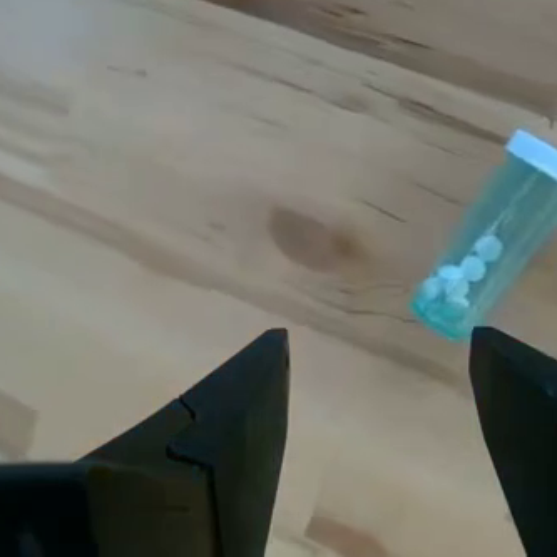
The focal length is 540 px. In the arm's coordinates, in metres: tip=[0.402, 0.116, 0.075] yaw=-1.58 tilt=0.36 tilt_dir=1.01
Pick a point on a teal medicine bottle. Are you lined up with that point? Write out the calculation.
Teal medicine bottle: pixel (497, 243)
Spot straight below the gripper: (436, 276)
Gap right in the picture ≈ 0.018 m
Gap up in the picture ≈ 0.011 m
Picture right, in the arm's axes = (cos(yaw), sin(yaw)) = (cos(-1.58), sin(-1.58)) = (-0.009, -1.000)
Picture up, in the arm's axes = (-sin(yaw), cos(yaw)) = (1.000, -0.009)
Move = gap right × picture right + gap up × picture up = 0.018 × (-0.009, -1.000) + 0.011 × (1.000, -0.009) = (0.011, -0.018) m
Target = tip + move = (0.402, 0.116) + (0.011, -0.018) = (0.413, 0.098) m
Length of the move = √(0.011² + (-0.018)²) = 0.021 m
Lined up (within 0.02 m)? 0.021 ≥ 0.02, so no
